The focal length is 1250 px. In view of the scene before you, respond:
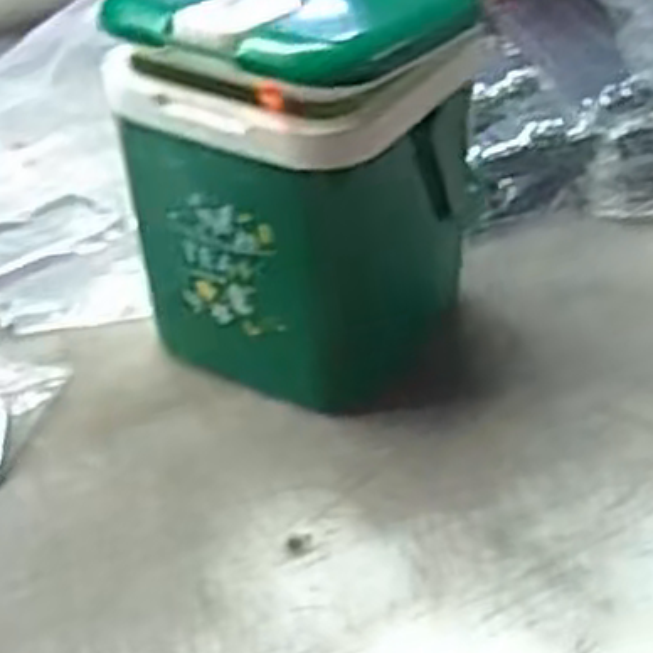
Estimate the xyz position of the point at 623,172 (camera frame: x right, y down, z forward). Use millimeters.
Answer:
(146, -76, 622)

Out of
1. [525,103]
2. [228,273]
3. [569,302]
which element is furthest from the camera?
[525,103]

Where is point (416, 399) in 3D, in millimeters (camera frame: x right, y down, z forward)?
(37, 30, 517)

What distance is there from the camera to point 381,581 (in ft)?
1.454

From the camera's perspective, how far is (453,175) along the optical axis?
1.695ft

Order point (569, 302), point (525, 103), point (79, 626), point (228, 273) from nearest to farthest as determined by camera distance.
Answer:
point (79, 626) → point (228, 273) → point (569, 302) → point (525, 103)

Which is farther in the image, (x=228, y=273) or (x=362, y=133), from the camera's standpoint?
(x=228, y=273)

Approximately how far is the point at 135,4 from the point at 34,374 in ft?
0.557

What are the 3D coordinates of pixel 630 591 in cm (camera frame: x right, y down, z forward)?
(10.5, 9.2, 43.5)

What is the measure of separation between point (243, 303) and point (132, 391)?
7.2 centimetres

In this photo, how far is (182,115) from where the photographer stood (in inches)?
18.01

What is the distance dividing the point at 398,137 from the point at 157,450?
0.526 ft

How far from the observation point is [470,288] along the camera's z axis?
577 mm

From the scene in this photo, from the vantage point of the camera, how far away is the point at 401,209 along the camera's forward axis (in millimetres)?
483

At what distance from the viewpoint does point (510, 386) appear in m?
0.525

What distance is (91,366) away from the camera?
55.5 cm

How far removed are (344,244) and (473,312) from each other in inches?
4.33

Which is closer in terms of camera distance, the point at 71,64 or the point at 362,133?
the point at 362,133

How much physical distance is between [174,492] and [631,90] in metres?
0.304

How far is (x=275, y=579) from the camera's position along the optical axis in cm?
44.9

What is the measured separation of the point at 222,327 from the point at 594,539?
0.170 m

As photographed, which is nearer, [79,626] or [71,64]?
[79,626]

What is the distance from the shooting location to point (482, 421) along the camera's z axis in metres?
0.511
